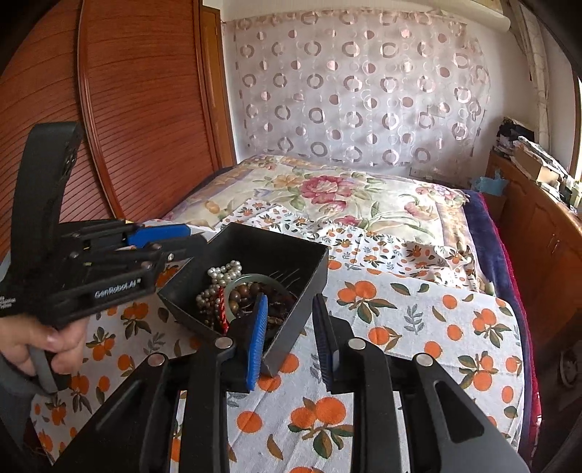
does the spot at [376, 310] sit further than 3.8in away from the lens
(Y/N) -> Y
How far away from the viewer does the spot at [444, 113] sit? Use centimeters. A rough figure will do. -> It's 127cm away.
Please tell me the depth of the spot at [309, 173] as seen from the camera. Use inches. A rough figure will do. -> Estimated at 49in.
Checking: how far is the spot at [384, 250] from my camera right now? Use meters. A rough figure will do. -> About 0.69m.
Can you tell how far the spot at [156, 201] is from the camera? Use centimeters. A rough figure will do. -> Around 94cm.
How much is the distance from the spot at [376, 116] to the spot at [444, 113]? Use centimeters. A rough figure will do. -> approx 62cm
